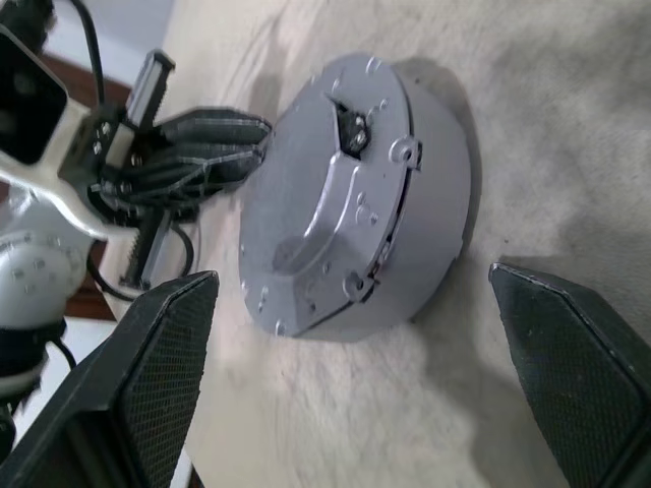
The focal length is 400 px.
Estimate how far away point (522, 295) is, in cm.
8.5
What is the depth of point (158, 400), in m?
0.07
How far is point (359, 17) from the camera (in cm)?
18.9
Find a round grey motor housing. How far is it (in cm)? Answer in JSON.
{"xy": [358, 193], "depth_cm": 10.1}
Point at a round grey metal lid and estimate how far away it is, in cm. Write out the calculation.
Location: (319, 212)
Edge pixels: (275, 332), (372, 57)
Size in the image = √((372 − 275)² + (332 − 57)²) = 292 px
Physical size ≈ 8.4 cm
Distance from the camera = focal length × physical size / size in the image = 400 × 8.4 / 292 = 11.5 cm
